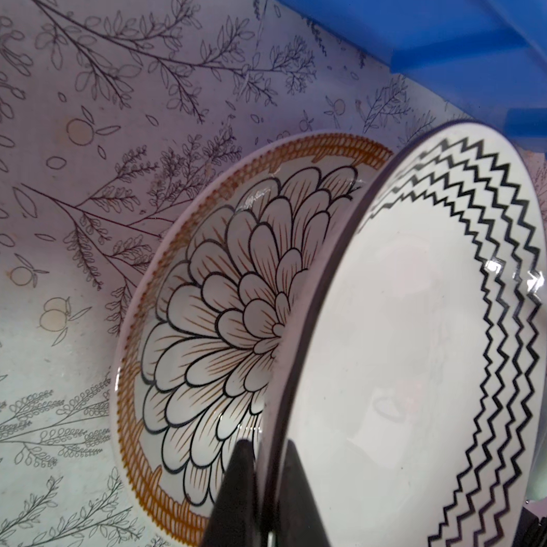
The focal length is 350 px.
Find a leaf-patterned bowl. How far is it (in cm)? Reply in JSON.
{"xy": [219, 291], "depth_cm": 17.1}
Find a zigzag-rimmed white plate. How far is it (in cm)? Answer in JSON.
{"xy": [406, 406], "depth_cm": 18.5}
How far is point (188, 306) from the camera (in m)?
0.161
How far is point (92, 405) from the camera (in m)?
0.157
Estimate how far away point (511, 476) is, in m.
0.188
